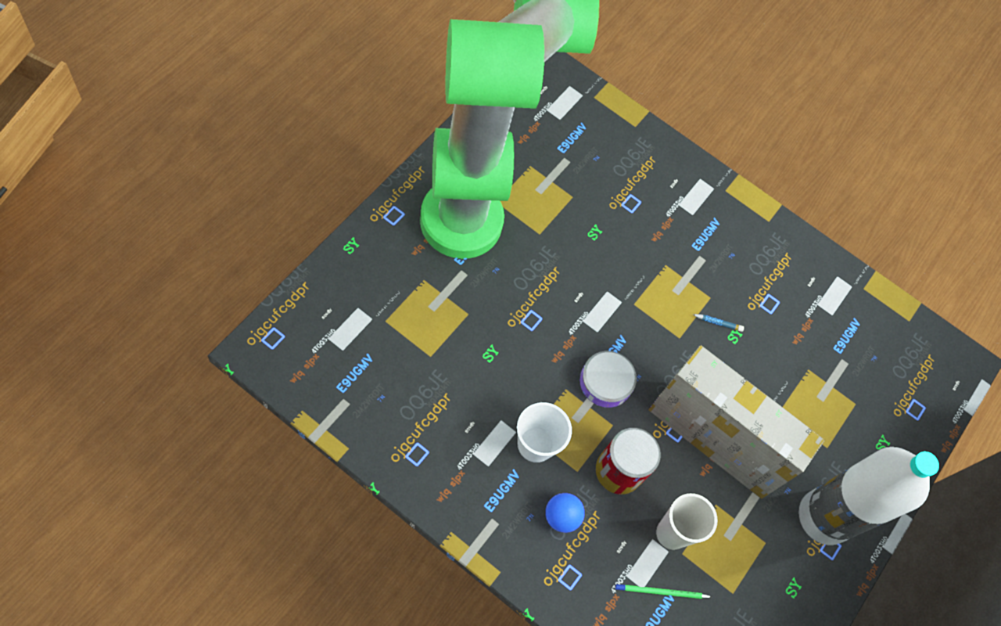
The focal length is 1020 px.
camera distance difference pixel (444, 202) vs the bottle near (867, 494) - 24 cm
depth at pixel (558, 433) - 155 cm
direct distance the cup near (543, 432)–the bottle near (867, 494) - 48 cm
